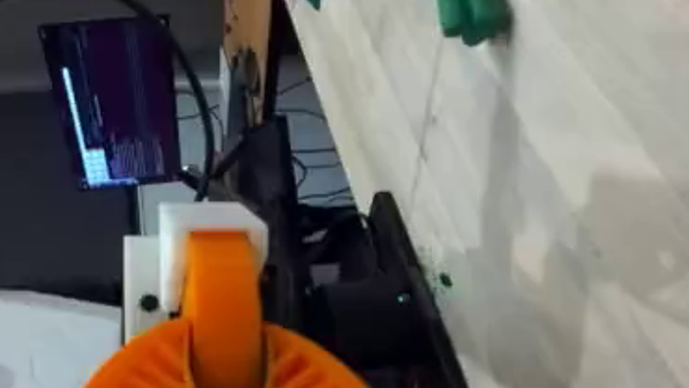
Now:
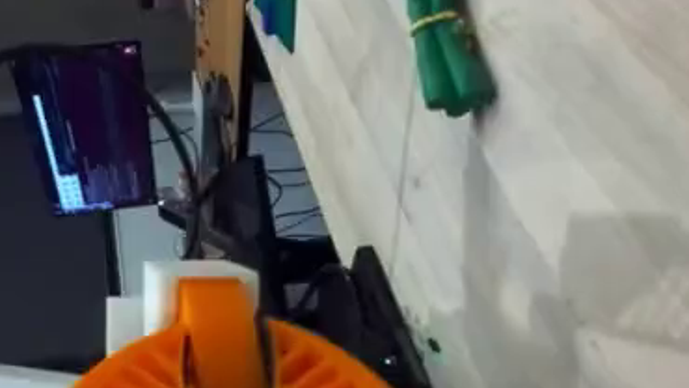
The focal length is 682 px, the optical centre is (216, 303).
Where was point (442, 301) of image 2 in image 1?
[457, 238]
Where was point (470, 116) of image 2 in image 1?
[486, 44]
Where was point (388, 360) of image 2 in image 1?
[400, 298]
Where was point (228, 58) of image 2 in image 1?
[256, 30]
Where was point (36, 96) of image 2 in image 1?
[65, 69]
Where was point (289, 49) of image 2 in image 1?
[315, 6]
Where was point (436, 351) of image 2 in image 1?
[449, 286]
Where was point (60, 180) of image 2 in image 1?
[86, 154]
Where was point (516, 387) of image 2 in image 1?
[523, 310]
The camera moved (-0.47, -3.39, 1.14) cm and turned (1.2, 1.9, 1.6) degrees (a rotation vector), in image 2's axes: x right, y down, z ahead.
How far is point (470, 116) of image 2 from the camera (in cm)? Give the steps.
In image 1: (486, 44)
Lens distortion: small
Without the rotation = (486, 44) rotated by (-1.2, -1.9, -1.6) degrees = (451, 56)
Disparity in y = 56 - 116 = -60 px
Pixels from centre = 56 - 303 = -247 px
Depth = (focal length × move down - pixels from centre × move ahead) / disparity = (682 × (-3.39) - (-247) × 1.14) / (-60) = (-2311.98 - (-281.58)) / (-60) = -2030.4 / (-60) = 33.8 cm
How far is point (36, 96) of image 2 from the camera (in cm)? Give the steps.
In image 1: (65, 69)
Lens distortion: small
Without the rotation = (65, 69) rotated by (-1.2, -1.9, -1.6) degrees = (36, 88)
Disparity in y = 88 - 96 = -8 px, too small to triangulate
Estimated depth ≈ 221.4 cm
